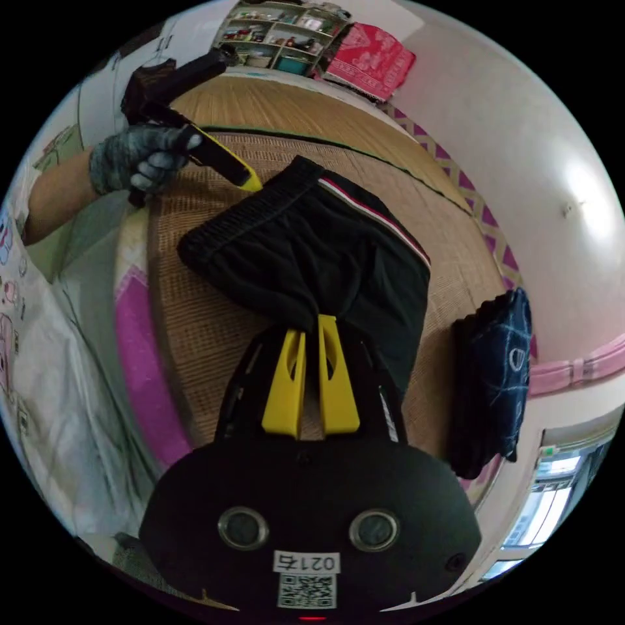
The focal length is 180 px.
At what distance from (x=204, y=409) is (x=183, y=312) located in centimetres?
10.5

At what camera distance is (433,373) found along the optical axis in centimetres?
31.8

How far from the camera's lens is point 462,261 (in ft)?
1.817

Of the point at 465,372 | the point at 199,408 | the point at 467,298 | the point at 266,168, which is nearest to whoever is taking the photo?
the point at 199,408

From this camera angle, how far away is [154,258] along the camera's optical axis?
162mm

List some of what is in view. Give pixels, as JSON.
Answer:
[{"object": "black pants", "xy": [305, 260]}, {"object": "folded navy garment", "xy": [491, 384]}]

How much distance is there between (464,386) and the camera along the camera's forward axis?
0.343m

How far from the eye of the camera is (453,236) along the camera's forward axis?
58.4 cm

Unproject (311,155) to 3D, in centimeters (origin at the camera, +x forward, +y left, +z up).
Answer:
(31.8, 0.8, 36.1)

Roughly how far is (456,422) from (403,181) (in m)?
0.759

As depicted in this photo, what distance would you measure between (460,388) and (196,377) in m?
0.528

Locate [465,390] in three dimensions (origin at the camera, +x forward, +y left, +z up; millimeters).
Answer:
(338, -366, -177)

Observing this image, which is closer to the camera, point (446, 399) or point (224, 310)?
point (224, 310)

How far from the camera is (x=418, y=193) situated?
1.752 feet

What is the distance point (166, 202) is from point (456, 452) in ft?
2.372

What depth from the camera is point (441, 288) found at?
1.339ft

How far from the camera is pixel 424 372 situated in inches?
12.02

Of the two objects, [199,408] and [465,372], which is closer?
[199,408]
